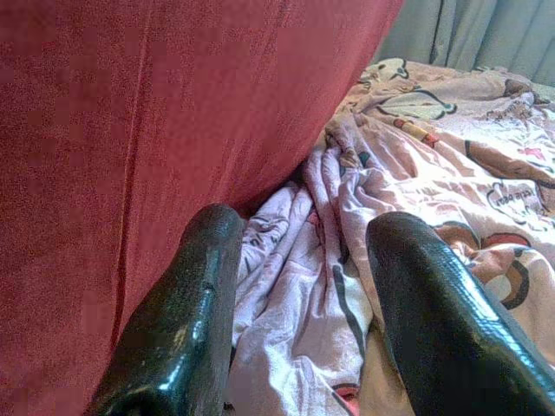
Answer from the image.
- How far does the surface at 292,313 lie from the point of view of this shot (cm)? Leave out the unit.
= 36.0
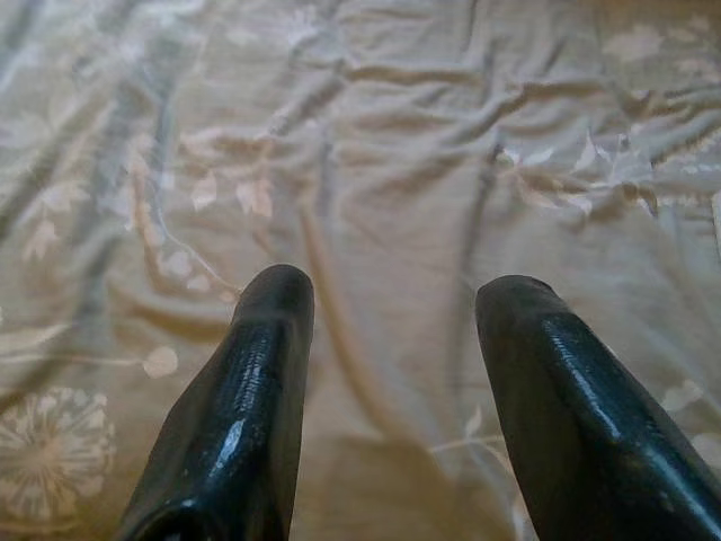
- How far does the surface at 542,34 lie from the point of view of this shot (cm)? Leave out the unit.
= 47.2
